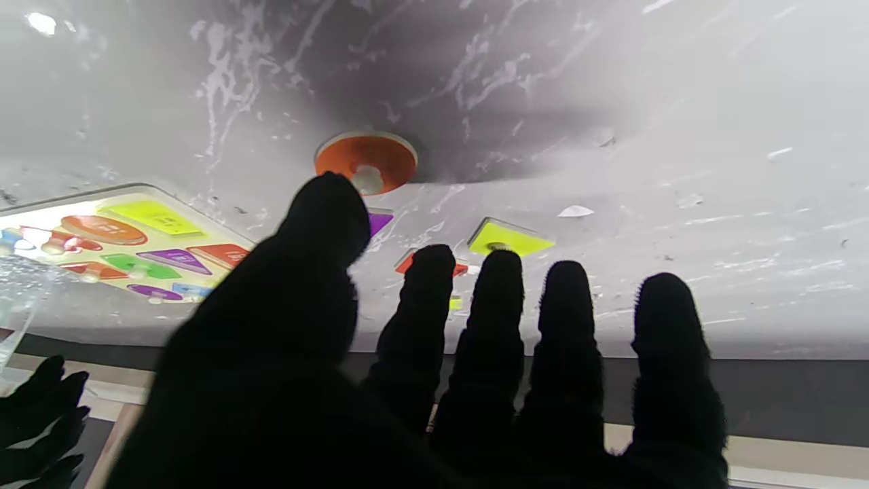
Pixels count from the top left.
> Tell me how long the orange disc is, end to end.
1.9 inches
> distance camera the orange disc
6.4 inches
